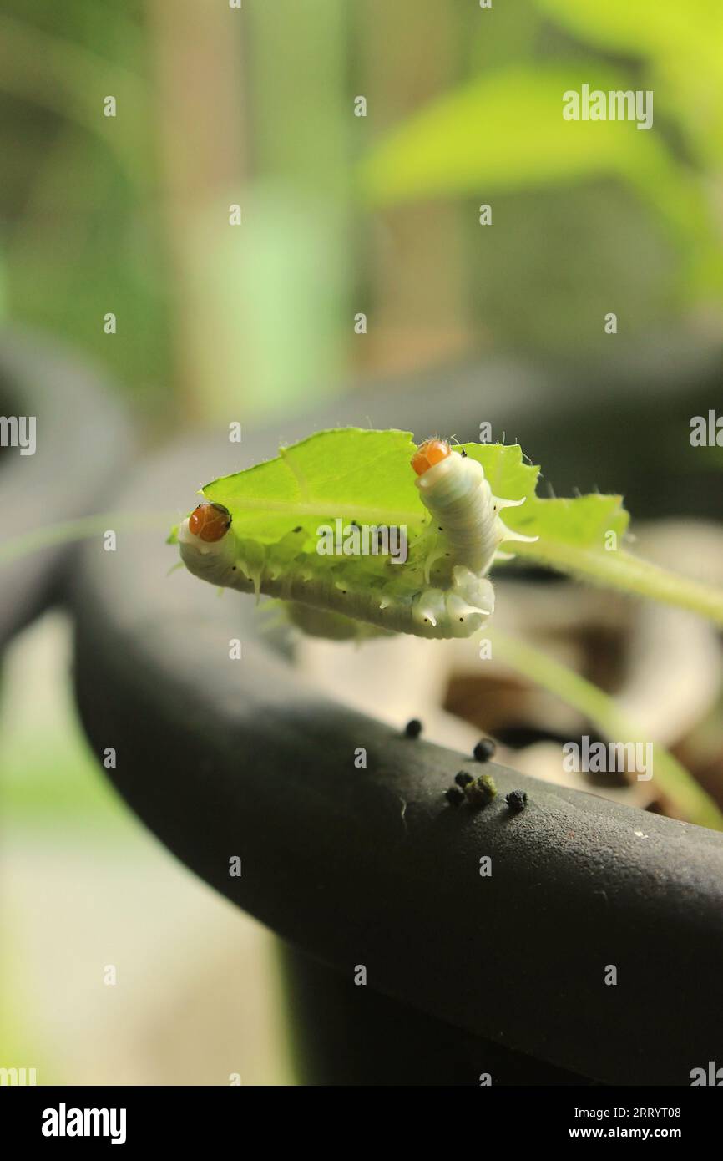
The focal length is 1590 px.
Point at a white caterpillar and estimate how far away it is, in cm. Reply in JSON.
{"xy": [362, 583], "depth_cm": 16.3}
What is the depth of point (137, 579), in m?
0.212
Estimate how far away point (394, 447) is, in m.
0.158
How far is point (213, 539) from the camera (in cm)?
15.5
